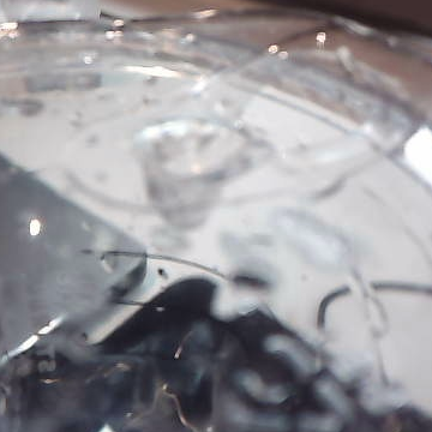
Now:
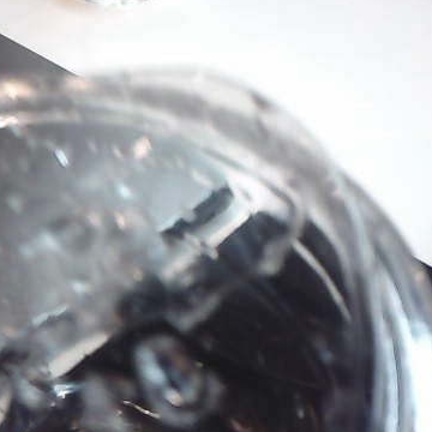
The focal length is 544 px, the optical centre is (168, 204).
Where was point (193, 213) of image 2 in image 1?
[107, 291]
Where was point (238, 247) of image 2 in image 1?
[144, 321]
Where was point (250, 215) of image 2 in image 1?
[157, 291]
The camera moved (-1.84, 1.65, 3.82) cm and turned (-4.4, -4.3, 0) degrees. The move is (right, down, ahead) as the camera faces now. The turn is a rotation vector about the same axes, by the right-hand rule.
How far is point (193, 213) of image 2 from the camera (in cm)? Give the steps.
Match in image 1: (107, 291)
Lens distortion: small
With the camera's turn undone = (107, 291) rotated by (4.4, 4.3, 0) degrees = (148, 248)
Disparity in x = 148 − 193 = -45 px
Pixels from centre = 148 − 168 = -20 px
Depth = (focal length × move right − pixels from centre × move ahead) / disparity = (544 × (-1.84) − (-20) × 3.82) / (-45) = (-1000.96 − (-76.4)) / (-45) = -924.56 / (-45) = 20.5 cm
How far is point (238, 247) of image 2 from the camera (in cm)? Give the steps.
Match in image 1: (144, 321)
Lens distortion: small
With the camera's turn undone = (144, 321) rotated by (4.4, 4.3, 0) degrees = (185, 278)
Disparity in x = 185 − 238 = -53 px
Pixels from centre = 185 − 168 = 17 px
Depth = (focal length × move right − pixels from centre × move ahead) / disparity = (544 × (-1.84) − 17 × 3.82) / (-53) = (-1000.96 − 64.94) / (-53) = -1065.9 / (-53) = 20.1 cm
